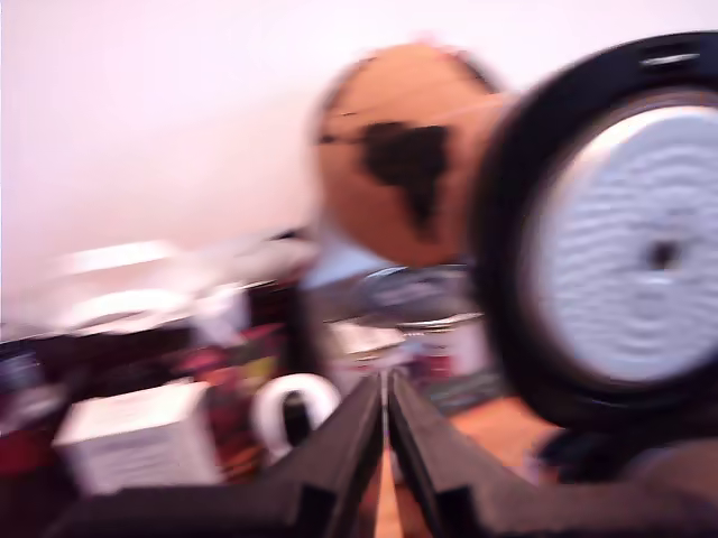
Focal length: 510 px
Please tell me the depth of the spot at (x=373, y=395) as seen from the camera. 0.114 metres.
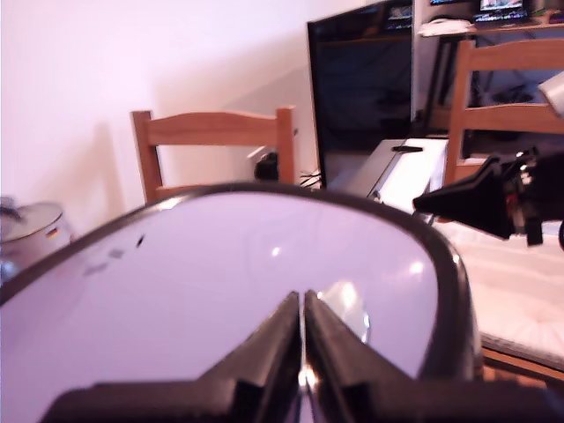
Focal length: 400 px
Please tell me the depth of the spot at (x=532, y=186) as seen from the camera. 0.314 metres.
